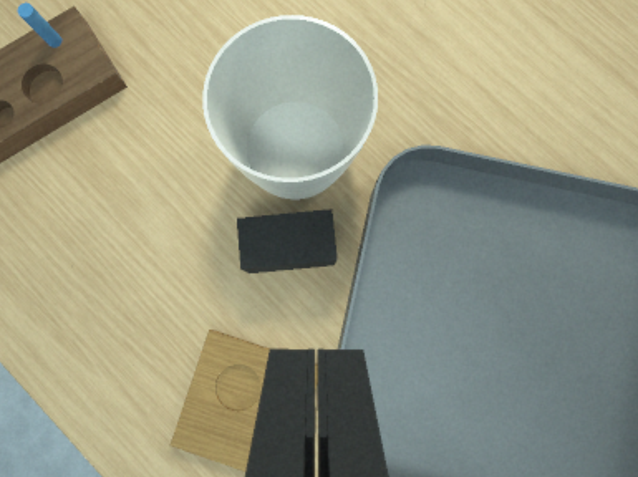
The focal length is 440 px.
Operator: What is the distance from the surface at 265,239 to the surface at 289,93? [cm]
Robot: 11.6
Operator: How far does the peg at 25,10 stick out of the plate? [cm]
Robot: 3.4
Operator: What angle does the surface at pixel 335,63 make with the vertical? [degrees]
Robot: 7
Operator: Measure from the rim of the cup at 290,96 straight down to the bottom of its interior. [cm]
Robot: 8.1
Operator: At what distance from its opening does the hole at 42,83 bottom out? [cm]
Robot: 1.0
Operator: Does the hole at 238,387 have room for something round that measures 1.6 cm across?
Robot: Yes
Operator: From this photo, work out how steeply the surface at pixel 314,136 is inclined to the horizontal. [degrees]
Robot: 0
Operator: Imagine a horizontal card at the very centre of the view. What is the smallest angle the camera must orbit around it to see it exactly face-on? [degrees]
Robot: 9
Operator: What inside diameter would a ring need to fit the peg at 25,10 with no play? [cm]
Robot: 1.0
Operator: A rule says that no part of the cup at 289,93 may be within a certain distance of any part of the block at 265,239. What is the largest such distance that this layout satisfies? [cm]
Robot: 1.2
